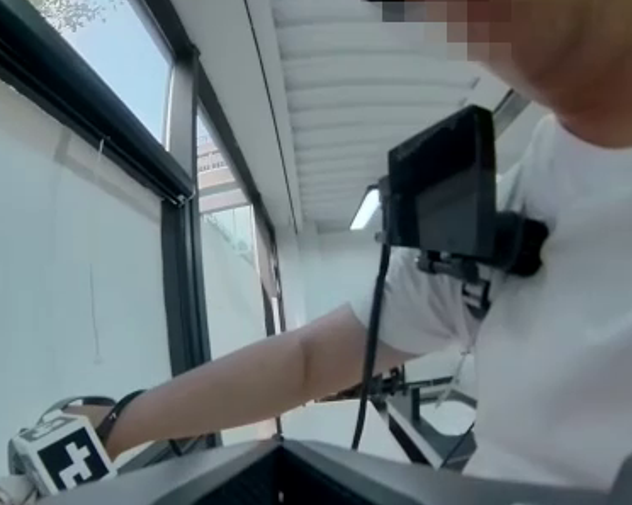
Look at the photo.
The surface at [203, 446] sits 50.1 cm from the camera.
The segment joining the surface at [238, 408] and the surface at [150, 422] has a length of 10.0 cm.
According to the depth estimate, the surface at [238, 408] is 23.8 cm from the camera.
